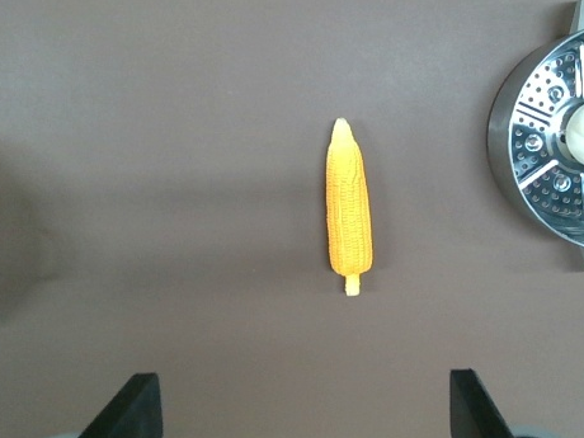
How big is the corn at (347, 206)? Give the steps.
True span ≈ 20.6 cm
Edge pixels: (341, 118), (353, 294)
Span in the image = √((353 − 341)² + (294 − 118)²) = 176 px
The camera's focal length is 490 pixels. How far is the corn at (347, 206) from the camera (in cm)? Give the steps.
Depth = focal length × true span / span in the image = 490 × 20.6 / 176 = 57.4 cm
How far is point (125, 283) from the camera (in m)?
0.61
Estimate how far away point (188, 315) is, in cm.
61.8
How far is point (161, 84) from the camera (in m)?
0.57
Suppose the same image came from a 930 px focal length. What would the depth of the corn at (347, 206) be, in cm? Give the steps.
Depth = focal length × true span / span in the image = 930 × 20.6 / 176 = 108.9 cm
